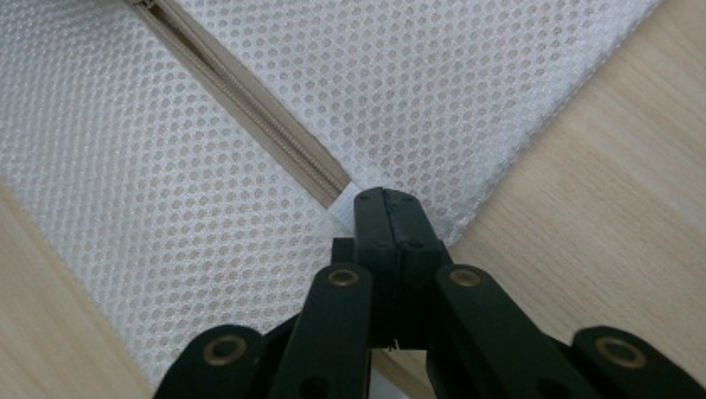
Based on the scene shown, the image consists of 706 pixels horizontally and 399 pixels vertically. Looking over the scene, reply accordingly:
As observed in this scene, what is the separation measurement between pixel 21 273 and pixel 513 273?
160 millimetres

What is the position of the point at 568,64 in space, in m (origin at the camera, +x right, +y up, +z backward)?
(0.065, 0.041, -0.110)

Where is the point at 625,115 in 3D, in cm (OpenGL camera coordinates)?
(8.3, 2.6, -11.0)

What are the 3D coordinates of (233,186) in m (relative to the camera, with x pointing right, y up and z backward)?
(-0.038, 0.004, -0.117)

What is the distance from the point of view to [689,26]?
0.11 metres

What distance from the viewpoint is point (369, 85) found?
0.380 feet

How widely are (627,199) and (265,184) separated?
0.357 feet

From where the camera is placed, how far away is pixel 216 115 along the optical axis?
0.397 ft

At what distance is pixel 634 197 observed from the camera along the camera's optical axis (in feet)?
0.35

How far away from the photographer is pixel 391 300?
0.243ft

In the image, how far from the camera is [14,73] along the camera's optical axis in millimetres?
132

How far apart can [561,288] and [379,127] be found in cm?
7.1

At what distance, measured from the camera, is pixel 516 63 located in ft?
0.36

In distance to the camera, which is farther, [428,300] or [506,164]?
[506,164]

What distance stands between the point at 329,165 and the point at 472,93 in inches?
1.94

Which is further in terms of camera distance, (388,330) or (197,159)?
(197,159)

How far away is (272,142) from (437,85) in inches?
2.17

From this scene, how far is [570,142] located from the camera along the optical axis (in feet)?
0.36

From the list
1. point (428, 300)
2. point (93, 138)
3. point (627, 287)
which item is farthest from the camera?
point (93, 138)

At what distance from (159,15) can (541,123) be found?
0.14 m

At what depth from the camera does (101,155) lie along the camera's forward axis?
123 millimetres

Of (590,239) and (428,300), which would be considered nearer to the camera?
(428,300)

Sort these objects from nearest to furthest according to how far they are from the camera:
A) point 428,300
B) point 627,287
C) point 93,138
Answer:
point 428,300
point 627,287
point 93,138
